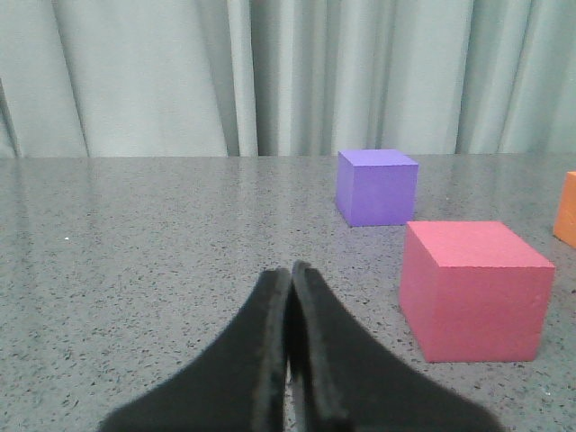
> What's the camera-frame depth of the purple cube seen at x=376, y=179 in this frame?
That's 39.9 cm.
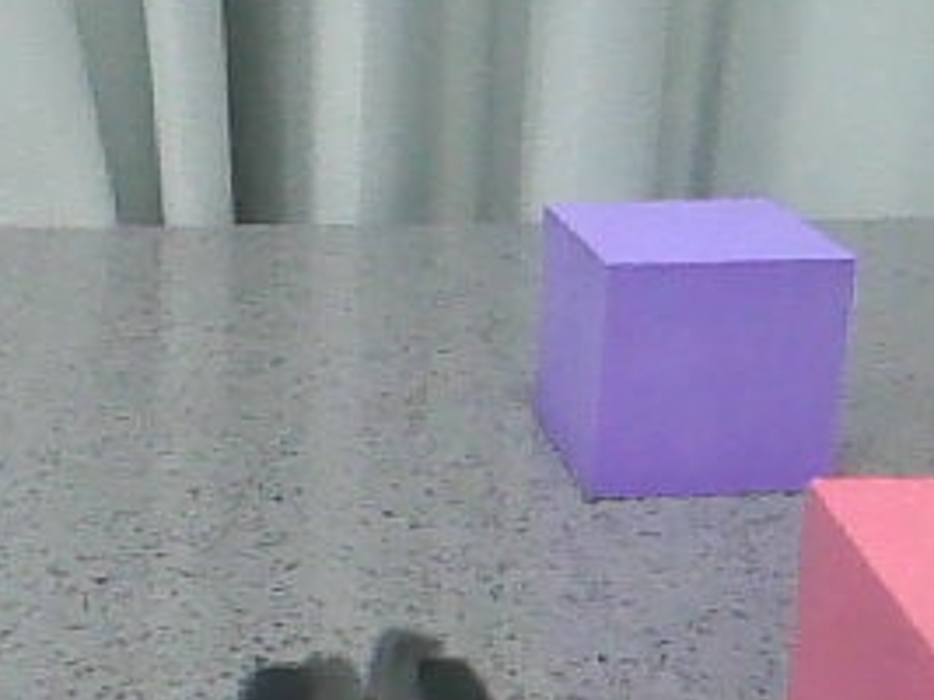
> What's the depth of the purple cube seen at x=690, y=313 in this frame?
That's 39.9 cm.
